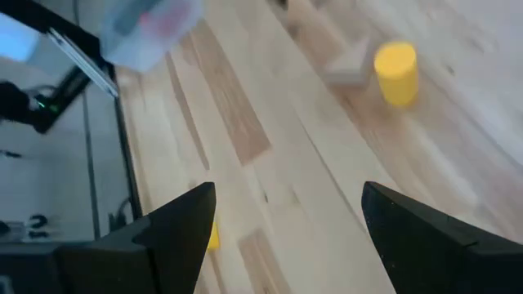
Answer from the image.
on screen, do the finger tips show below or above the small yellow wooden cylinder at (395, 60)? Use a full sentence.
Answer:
In the 2D image, the finger tips are below the small yellow wooden cylinder at (395, 60).
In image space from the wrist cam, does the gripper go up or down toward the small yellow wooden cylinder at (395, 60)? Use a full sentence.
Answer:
To point right at the small yellow wooden cylinder at (395, 60), the image-frame shift for the gripper is up.
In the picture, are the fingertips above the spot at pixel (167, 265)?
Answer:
Yes.
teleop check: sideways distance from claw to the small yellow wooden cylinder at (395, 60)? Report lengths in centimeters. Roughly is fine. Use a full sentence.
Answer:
The left-right offset of the small yellow wooden cylinder at (395, 60) with respect to the end effector is 9 centimetres to the right.
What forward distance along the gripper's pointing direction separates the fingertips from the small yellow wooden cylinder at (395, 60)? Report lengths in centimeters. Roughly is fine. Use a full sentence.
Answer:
The approach depth from the fingertips to the small yellow wooden cylinder at (395, 60) is about 12 centimetres.
